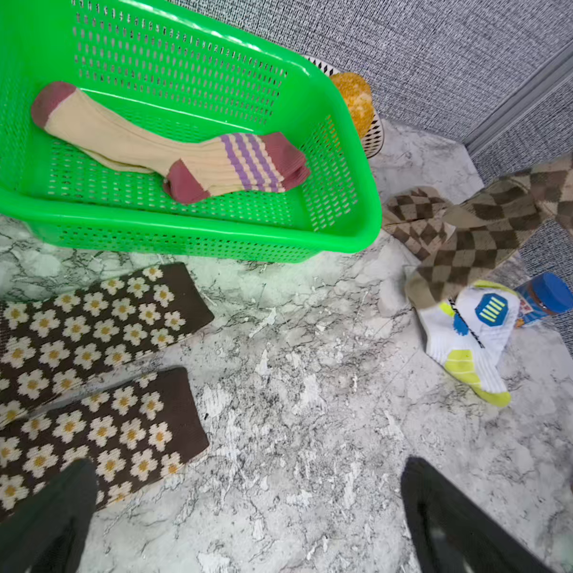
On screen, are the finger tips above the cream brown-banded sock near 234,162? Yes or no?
no
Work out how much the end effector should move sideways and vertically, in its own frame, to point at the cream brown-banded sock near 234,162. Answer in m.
0.009 m to the left and 0.044 m up
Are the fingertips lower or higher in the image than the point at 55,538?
higher
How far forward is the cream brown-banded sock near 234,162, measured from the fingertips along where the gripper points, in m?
~0.351 m
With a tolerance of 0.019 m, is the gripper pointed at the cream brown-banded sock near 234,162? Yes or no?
no
